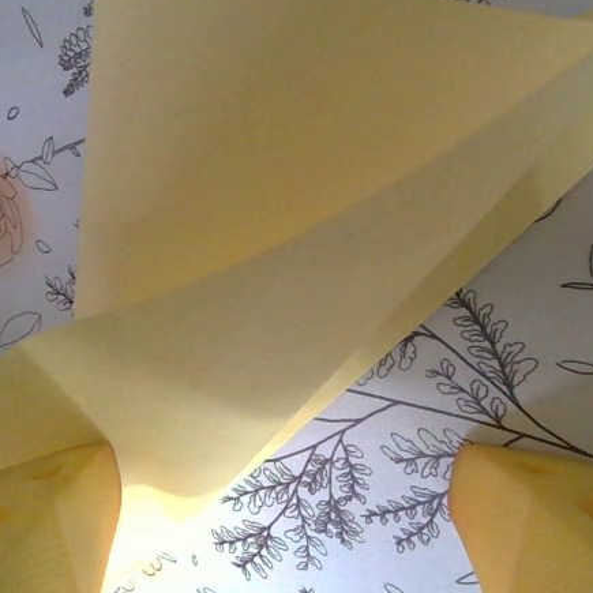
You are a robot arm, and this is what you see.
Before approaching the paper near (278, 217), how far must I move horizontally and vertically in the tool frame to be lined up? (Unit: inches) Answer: 0.1 in to the left, then 1.6 in up
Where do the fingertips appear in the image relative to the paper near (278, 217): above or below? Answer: below
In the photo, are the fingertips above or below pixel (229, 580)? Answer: above
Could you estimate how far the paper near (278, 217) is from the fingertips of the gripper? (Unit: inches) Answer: 1.7 in
